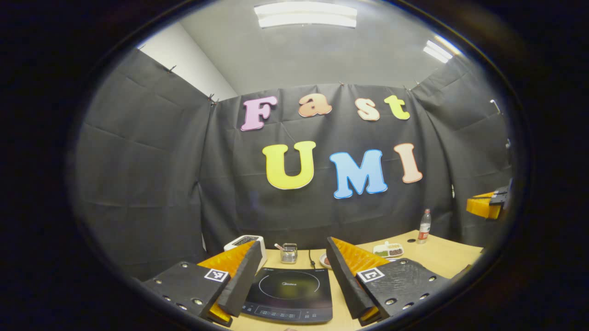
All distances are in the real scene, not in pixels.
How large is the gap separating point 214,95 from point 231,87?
1.140m

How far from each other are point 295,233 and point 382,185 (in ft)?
2.217

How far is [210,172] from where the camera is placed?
0.963 metres

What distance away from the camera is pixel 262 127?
1.060 m

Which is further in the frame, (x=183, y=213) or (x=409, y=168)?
(x=409, y=168)

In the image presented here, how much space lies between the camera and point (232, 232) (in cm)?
87.6

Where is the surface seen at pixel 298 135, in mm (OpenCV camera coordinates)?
(33, -260, 1014)

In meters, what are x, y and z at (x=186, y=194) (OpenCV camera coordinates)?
(-0.724, 0.198, 0.784)

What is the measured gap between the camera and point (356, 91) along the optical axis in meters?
1.082

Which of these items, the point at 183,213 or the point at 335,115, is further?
the point at 335,115

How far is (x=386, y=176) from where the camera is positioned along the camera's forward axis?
867 millimetres

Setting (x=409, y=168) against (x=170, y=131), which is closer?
(x=170, y=131)

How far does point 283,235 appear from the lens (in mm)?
854

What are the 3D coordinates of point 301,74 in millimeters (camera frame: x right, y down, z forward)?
(131, -1772, 1988)

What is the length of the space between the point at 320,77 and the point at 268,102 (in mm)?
1549

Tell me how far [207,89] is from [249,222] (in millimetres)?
1947

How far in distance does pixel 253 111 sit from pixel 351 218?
117.4 cm

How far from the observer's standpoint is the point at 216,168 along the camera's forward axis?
3.170 feet

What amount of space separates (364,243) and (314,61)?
2.647 meters

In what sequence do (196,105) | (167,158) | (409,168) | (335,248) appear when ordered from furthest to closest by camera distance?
(196,105) > (409,168) > (167,158) > (335,248)

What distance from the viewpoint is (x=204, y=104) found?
42.96 inches

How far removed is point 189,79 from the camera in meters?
1.111

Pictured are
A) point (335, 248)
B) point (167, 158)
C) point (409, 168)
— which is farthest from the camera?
point (409, 168)
